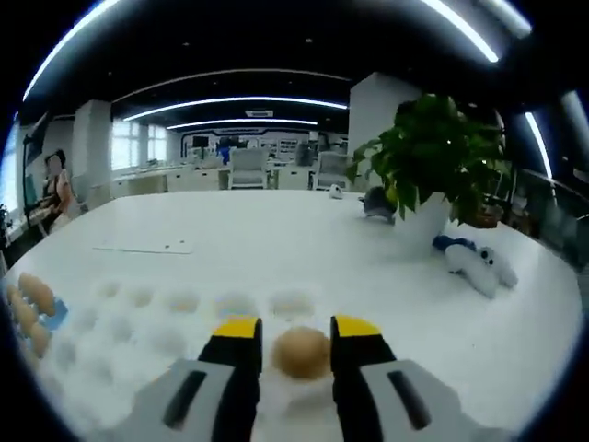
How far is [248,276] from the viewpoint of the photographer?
0.25m

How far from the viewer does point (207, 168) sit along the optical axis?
227.8 centimetres

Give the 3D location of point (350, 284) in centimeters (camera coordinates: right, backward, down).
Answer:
(7.2, -24.5, 7.6)

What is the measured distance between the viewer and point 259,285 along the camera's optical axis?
0.772 feet

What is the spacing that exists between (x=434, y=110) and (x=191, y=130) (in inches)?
257.14

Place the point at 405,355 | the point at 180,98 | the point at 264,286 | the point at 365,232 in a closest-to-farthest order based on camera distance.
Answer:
the point at 405,355 < the point at 264,286 < the point at 365,232 < the point at 180,98

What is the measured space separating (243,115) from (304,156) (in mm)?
3412

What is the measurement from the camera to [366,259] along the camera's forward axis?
314 millimetres

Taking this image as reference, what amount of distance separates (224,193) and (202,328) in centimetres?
69.8

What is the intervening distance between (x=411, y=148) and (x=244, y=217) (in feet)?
1.35

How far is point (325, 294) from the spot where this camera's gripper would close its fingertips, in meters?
0.10

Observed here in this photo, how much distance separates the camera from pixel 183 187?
2211 millimetres

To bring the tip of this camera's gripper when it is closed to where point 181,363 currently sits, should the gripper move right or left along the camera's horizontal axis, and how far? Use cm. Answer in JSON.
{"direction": "left", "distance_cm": 5.5}

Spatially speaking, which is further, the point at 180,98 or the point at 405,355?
the point at 180,98

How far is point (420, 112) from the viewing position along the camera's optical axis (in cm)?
27.1

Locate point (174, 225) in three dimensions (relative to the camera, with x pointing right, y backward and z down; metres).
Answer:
(-0.303, -0.413, -0.007)

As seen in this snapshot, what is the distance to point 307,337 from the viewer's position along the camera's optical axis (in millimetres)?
113

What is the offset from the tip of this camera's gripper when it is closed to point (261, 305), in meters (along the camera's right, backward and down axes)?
(-0.050, -0.074, 0.031)

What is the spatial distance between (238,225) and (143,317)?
307 mm

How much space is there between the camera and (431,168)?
0.855ft

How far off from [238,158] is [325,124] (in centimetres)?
422.3

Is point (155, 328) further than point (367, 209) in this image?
No

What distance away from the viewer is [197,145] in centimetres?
461.9

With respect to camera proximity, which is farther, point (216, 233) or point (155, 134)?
point (155, 134)

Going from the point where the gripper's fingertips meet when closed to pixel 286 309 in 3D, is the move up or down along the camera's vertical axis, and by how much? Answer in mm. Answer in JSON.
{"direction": "down", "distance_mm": 34}

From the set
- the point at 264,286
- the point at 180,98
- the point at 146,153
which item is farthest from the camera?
the point at 146,153

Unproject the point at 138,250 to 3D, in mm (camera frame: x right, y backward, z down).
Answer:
(-303, -279, 44)
